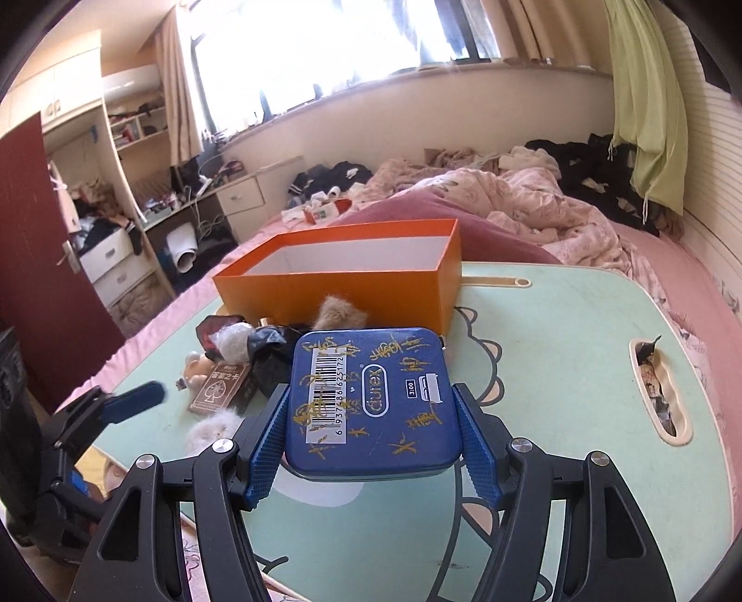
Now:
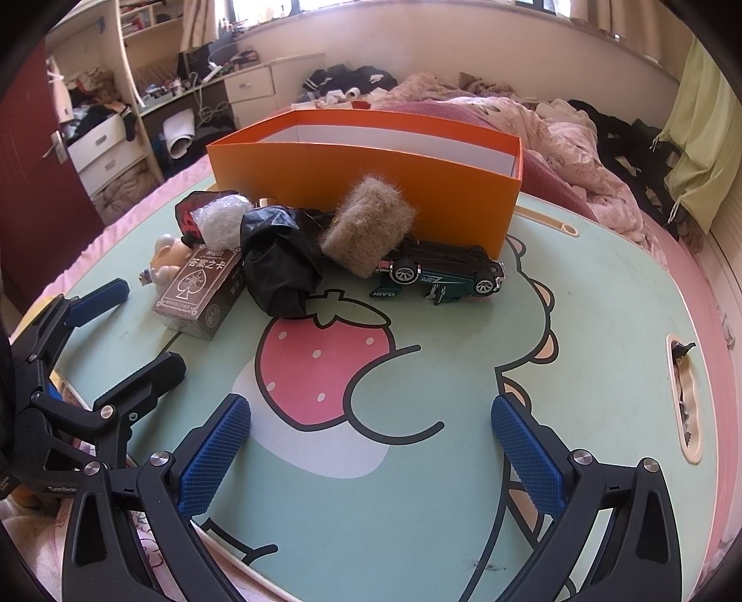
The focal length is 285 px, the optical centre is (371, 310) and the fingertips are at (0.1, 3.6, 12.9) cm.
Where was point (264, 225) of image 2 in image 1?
[262, 342]
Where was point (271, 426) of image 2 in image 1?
[280, 477]
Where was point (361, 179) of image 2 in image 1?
[324, 299]
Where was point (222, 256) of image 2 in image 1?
[236, 369]
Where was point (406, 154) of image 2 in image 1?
[353, 273]
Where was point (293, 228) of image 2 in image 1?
[282, 343]
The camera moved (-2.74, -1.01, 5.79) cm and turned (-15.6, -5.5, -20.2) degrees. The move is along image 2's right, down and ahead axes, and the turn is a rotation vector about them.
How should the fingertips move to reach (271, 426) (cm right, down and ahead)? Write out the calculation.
Same point in image 1: (280, 477)
Lens distortion: too large to triangulate
Estimated depth ≈ 11.2 cm
Right of the camera ≈ -4.4 cm
Down from the camera ≈ 5.1 cm
Offset = (right, down, depth) - fingertips = (-4.4, 5.1, 11.2) - (0.1, 3.6, 12.9) = (-4.5, 1.5, -1.7) cm
Between the fingers? maybe
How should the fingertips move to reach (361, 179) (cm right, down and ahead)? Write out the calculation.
Same point in image 1: (324, 299)
Lens distortion: too large to triangulate
Estimated depth ≈ 15.0 cm
Right of the camera ≈ -0.6 cm
Down from the camera ≈ -7.5 cm
Offset = (right, down, depth) - fingertips = (-0.6, -7.5, 15.0) - (0.1, 3.6, 12.9) = (-0.7, -11.1, 2.1) cm
Between the fingers? no
